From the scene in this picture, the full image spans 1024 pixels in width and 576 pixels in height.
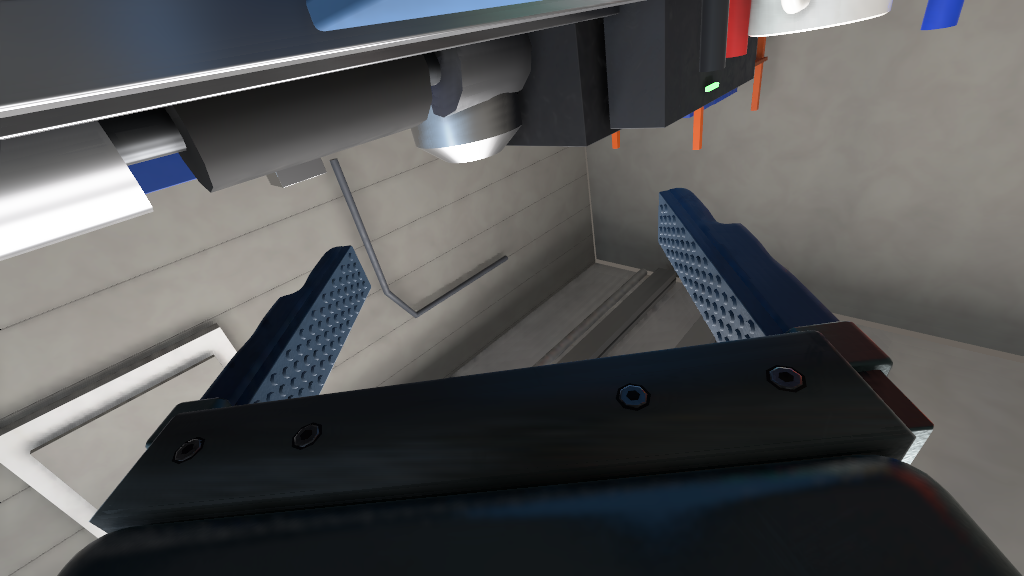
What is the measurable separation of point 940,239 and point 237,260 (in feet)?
18.653

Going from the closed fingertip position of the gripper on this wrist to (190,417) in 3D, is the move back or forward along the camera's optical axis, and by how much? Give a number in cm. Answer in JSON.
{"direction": "back", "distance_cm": 7.9}

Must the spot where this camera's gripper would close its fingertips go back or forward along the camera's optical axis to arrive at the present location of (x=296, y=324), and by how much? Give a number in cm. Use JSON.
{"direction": "back", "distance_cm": 3.7}

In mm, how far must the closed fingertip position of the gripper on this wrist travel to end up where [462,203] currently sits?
4195

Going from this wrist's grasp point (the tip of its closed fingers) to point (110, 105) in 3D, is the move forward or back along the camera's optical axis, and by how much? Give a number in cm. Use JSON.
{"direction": "forward", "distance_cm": 16.9}

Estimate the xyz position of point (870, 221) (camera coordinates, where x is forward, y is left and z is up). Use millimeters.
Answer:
(3804, -3327, 617)

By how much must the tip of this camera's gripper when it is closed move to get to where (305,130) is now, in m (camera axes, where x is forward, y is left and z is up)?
(0.428, 0.289, 0.206)

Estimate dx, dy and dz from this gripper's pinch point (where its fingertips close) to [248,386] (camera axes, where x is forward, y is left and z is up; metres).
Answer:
(-0.055, 0.060, -0.040)

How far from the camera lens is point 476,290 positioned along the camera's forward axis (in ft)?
15.309

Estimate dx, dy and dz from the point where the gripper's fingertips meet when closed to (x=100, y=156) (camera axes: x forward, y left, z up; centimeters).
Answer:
(28.7, 43.8, 12.4)

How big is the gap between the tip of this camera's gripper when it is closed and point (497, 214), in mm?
4538

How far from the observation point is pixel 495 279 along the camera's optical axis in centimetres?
484.3

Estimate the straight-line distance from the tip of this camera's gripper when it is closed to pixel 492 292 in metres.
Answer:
4.714

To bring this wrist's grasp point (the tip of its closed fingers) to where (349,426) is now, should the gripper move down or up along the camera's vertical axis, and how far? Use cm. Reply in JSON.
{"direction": "down", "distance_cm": 3.9}

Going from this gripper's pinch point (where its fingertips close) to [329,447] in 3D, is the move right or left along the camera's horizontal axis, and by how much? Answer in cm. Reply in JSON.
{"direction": "left", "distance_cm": 2.5}

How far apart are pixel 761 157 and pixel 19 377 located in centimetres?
591.2

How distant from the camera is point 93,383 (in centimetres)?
252.7

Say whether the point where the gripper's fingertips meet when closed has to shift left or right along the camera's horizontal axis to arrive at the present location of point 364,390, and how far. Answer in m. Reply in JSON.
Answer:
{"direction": "left", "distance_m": 0.022}

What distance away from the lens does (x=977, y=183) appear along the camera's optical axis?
3221mm

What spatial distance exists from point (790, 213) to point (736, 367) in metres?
5.106
